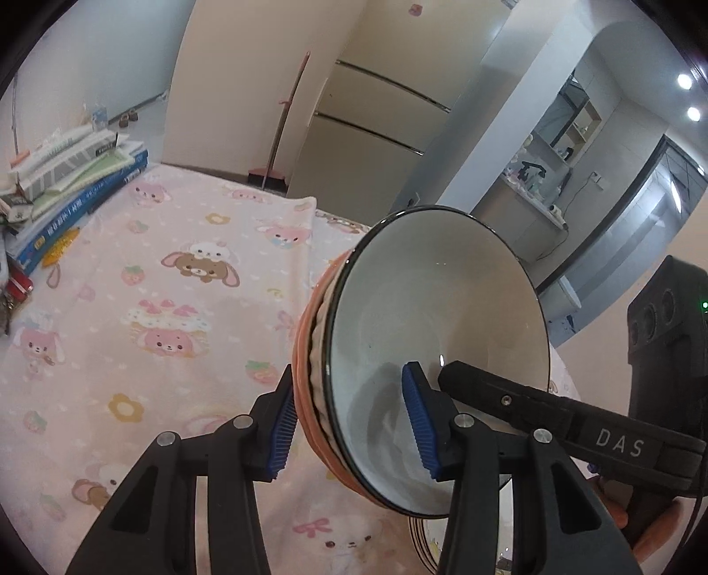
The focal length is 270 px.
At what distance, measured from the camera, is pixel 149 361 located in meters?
0.185

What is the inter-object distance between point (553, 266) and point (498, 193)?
890 mm

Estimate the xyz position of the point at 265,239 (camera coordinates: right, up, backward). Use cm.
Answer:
(-11.6, 7.8, -33.8)

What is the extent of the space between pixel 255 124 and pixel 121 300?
144.9 centimetres

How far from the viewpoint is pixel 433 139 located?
101.2 cm

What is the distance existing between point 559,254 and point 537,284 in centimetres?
32.1

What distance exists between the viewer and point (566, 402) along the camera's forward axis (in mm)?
70

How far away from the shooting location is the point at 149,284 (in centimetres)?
22.6

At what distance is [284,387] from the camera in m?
0.093

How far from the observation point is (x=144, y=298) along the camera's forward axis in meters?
0.215

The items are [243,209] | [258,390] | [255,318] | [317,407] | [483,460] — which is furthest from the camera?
[243,209]

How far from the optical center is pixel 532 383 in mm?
115

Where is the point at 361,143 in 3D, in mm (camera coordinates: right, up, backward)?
(32, 657, -1017)

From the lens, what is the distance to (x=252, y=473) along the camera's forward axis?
0.198ft

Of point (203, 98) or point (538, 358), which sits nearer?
point (538, 358)

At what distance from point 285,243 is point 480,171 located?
4.241ft

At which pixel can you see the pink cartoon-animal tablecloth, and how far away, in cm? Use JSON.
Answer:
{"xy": [146, 319], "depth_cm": 20.5}

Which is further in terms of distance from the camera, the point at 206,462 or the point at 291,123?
the point at 291,123
